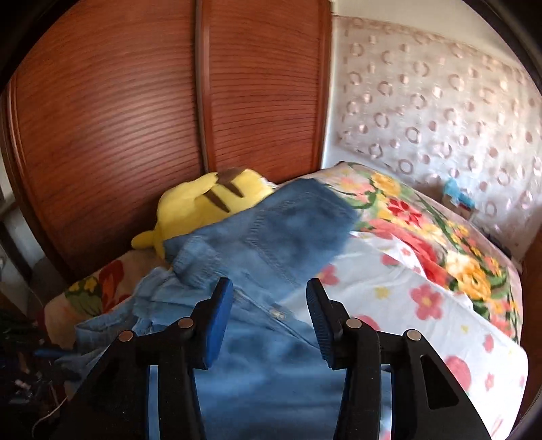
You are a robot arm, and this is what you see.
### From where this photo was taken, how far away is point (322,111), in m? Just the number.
1.074

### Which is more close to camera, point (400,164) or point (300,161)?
point (300,161)

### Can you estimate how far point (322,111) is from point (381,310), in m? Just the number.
1.114

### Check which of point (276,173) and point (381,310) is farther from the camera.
point (276,173)

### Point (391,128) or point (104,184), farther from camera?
point (391,128)

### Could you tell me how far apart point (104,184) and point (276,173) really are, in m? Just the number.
0.807

